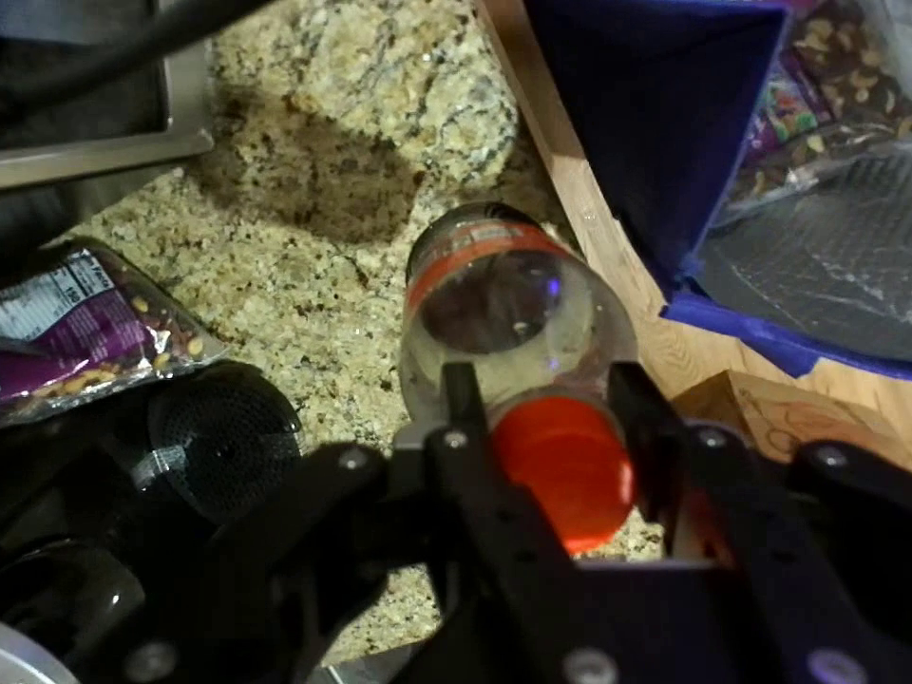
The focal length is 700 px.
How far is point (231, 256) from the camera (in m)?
0.515
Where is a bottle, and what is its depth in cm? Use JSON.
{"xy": [512, 310], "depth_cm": 19.1}
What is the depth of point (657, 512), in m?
0.138
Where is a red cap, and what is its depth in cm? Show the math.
Position in the image: (558, 447)
Edges: (523, 403), (620, 526)
Apparent size = √((620 − 523)² + (526 − 403)²) = 157 px
Actual size ≈ 3.1 cm
Distance = focal length × actual size ÷ apparent size = 700 × 3.1 ÷ 157 = 13.8 cm
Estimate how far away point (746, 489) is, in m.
0.104
